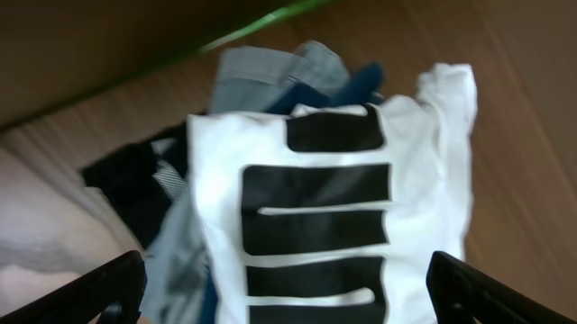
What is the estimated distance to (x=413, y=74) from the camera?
38.3 centimetres

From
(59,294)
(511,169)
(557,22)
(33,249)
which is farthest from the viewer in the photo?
(511,169)

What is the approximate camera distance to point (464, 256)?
0.375m

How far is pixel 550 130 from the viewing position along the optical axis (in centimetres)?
41.5

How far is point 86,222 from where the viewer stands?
0.920ft

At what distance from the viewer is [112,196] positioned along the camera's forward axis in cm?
28.3

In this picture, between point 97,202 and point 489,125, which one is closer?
point 97,202

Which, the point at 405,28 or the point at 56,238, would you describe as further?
the point at 405,28

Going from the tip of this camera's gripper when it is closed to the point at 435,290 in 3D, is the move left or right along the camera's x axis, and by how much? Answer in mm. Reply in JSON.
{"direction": "right", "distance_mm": 47}

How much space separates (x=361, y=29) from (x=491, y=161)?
252 millimetres

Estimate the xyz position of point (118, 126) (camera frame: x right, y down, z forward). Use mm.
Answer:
(-173, -37, 295)

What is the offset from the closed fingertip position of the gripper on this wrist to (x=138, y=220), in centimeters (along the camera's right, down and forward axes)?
(-14.7, 2.3, 19.0)

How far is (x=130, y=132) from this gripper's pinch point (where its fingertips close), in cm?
26.6

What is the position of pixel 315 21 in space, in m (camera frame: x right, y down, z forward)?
(0.033, -0.174, 0.357)

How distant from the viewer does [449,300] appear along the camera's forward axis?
0.275 feet

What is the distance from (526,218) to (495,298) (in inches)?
17.46

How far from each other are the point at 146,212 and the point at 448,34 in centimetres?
44.2

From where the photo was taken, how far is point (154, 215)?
28.8 centimetres

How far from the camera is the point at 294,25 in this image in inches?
13.77

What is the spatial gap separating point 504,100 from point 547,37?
8.6 cm

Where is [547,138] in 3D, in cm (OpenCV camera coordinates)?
(37.7, -3.6, 42.2)

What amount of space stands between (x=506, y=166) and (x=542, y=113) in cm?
9.7

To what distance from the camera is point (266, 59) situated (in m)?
0.321

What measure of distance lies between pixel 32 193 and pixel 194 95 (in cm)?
17.8

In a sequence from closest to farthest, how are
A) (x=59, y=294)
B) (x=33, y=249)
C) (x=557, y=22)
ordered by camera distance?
1. (x=59, y=294)
2. (x=33, y=249)
3. (x=557, y=22)

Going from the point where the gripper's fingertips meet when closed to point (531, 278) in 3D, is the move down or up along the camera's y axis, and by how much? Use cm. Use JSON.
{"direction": "down", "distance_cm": 12.4}
